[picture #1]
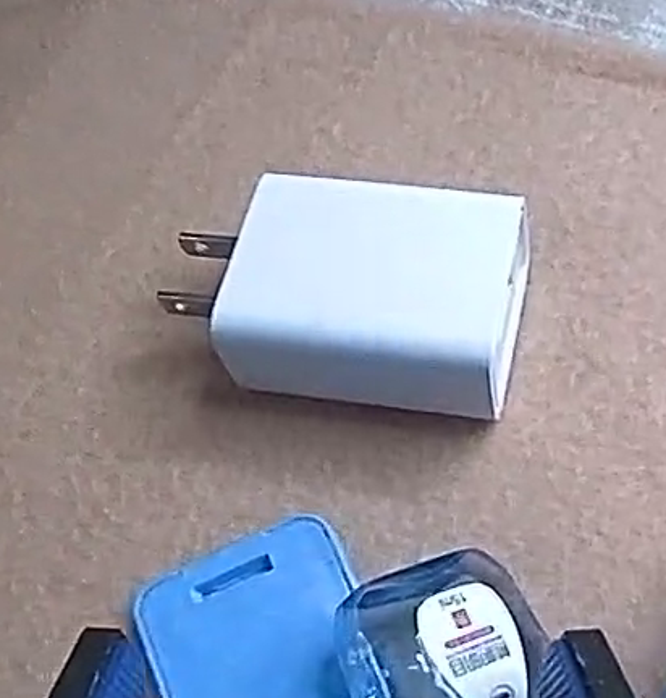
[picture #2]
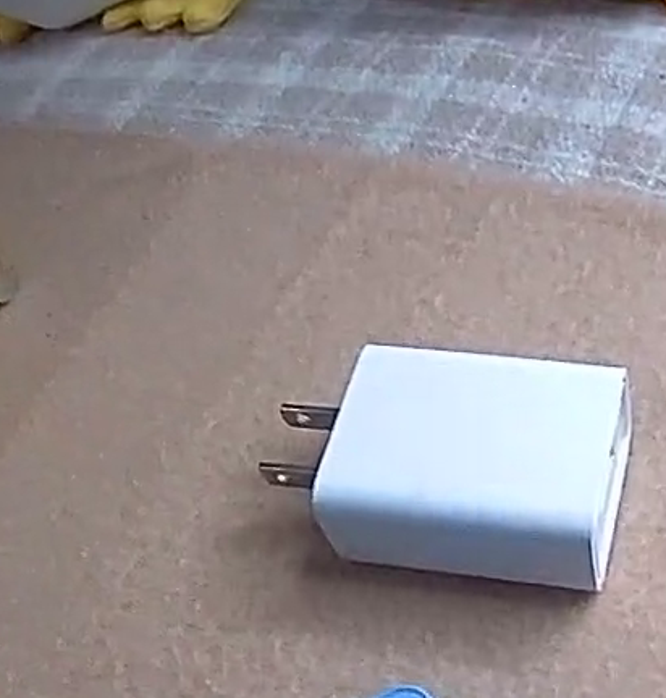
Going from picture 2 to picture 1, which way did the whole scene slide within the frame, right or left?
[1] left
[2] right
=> [1] left
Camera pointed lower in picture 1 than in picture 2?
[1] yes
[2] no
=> [1] yes
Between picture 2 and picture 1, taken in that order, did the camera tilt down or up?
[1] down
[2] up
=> [1] down
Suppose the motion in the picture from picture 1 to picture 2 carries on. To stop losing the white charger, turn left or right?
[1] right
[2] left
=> [1] right
